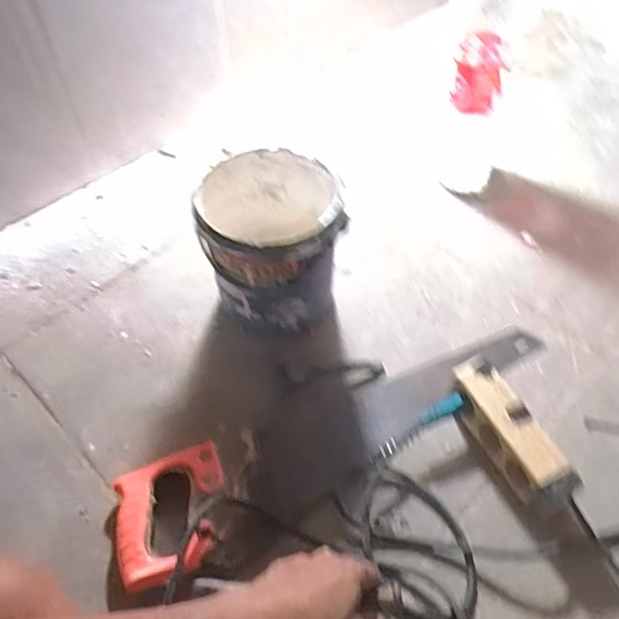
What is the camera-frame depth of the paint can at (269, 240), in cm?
70.9
